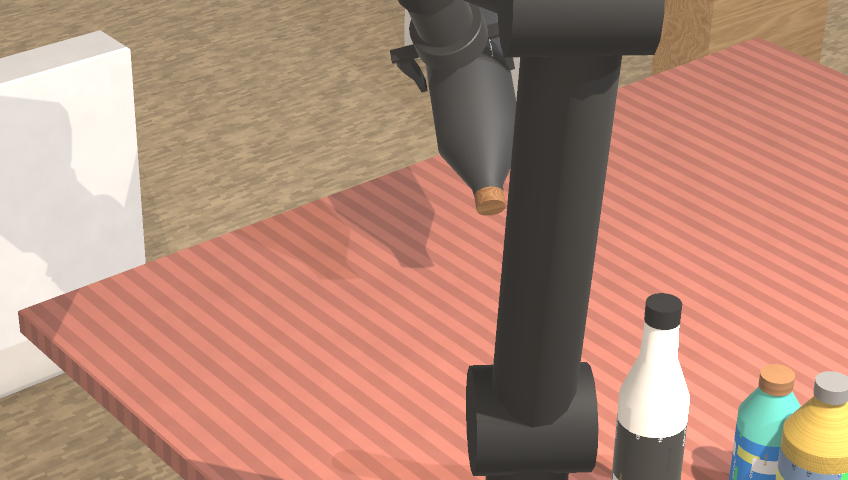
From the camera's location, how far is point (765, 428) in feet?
5.066

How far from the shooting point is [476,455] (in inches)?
54.69

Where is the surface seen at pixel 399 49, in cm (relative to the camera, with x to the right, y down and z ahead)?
(-2.5, -19.4, 181.9)

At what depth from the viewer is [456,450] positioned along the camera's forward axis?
1.674 m

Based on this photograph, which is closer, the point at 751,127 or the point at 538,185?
the point at 538,185

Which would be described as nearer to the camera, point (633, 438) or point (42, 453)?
point (633, 438)

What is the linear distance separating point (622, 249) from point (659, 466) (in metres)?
0.510

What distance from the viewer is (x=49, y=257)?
2847 millimetres

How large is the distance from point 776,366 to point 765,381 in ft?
0.079

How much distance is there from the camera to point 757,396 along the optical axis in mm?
1552

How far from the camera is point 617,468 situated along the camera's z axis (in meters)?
1.544

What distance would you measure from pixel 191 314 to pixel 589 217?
72.3 centimetres

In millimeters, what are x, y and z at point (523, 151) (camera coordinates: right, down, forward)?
(68, -60, 1212)

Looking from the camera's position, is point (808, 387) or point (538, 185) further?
point (808, 387)

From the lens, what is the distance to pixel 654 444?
1.509 metres

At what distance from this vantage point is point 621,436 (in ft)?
5.004

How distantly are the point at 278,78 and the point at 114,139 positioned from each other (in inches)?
45.58
